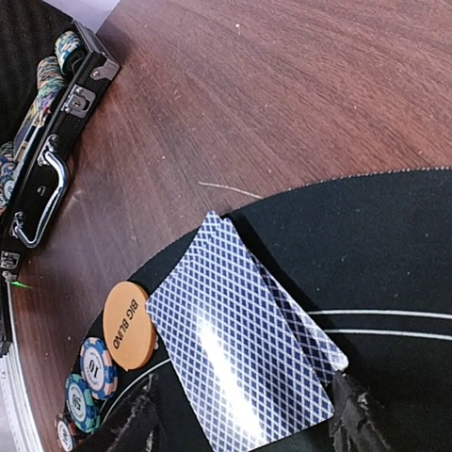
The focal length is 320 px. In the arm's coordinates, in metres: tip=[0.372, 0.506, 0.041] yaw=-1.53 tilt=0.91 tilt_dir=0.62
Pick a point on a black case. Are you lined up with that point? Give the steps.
Black case: pixel (43, 179)
Where the gripper would land, going straight down: (272, 387)
Error right in the picture ≈ -0.241 m
Error up in the picture ≈ 0.152 m
Picture right, in the arm's axes = (cos(yaw), sin(yaw)) = (cos(-1.53), sin(-1.53)) = (0.041, -0.999)
Picture up, in the arm's axes = (-sin(yaw), cos(yaw)) = (0.999, 0.041)
Move = error right · picture right + error up · picture up = -0.241 · (0.041, -0.999) + 0.152 · (0.999, 0.041) = (0.142, 0.247) m
Goal = tip + move = (0.372, 0.506) + (0.142, 0.247) = (0.514, 0.753) m
Length of the move = √(0.142² + 0.247²) = 0.285 m
Lined up (within 0.02 m)? 0.285 ≥ 0.02, so no
